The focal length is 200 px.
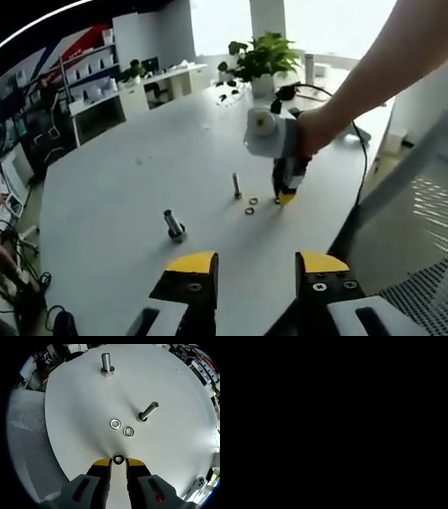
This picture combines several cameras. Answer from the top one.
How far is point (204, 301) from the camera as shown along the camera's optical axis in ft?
0.228

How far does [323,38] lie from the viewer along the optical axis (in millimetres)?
1938

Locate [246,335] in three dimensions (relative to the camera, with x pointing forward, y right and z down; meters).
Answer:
(0.201, 0.020, 0.220)

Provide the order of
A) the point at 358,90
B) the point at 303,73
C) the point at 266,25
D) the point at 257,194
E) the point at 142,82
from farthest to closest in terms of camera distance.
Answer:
the point at 142,82, the point at 266,25, the point at 303,73, the point at 257,194, the point at 358,90

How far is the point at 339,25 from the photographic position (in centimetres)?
167.9

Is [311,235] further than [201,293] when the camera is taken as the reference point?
Yes

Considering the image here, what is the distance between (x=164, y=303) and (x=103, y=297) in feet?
1.091

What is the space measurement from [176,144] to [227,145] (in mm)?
194

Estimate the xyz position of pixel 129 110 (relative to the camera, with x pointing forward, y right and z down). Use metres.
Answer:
(2.779, -1.453, -0.850)

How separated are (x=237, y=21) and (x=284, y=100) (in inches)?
116.74

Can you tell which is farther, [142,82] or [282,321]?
[142,82]

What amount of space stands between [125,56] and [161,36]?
1152 millimetres

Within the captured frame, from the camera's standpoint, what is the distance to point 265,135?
0.889 feet

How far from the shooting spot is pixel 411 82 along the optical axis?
15.1cm

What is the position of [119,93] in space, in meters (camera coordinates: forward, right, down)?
(2.590, -1.565, -1.057)

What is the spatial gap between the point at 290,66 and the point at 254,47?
0.209 m

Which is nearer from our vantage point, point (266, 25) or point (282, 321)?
point (282, 321)

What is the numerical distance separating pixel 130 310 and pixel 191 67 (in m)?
3.460

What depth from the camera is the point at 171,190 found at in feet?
1.583

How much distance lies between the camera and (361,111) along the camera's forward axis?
21.8 cm

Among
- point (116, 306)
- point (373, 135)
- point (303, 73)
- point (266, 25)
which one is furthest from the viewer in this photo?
point (266, 25)

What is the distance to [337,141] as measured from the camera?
1.780ft

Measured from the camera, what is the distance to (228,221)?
37.6 centimetres
